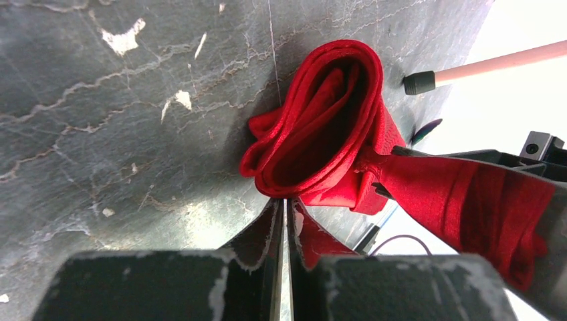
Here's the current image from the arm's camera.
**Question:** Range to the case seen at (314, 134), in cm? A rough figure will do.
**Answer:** 14 cm

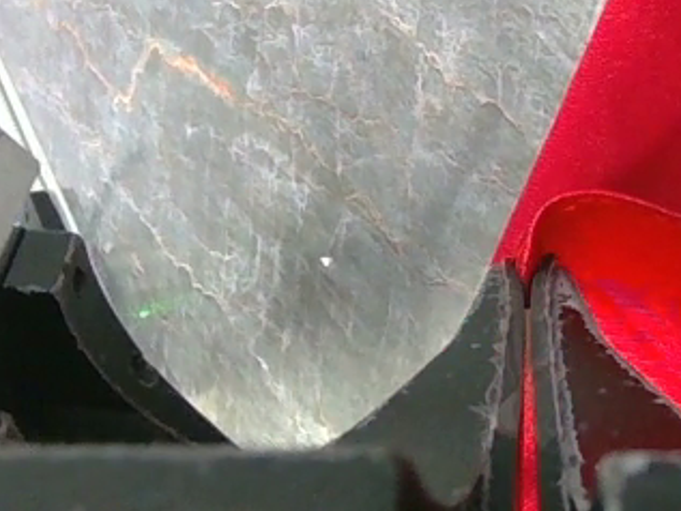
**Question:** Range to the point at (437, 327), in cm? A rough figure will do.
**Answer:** 26 cm

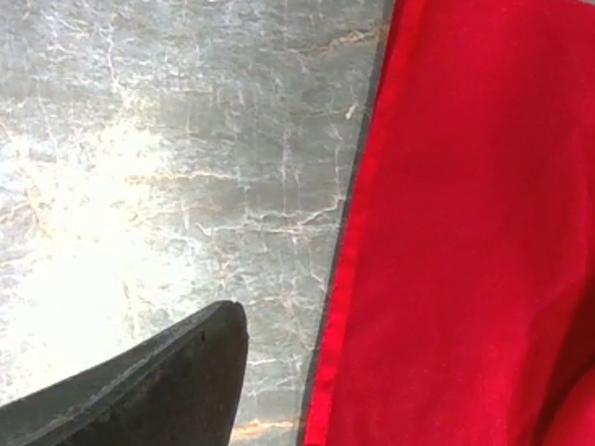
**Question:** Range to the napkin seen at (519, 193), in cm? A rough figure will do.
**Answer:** 30 cm

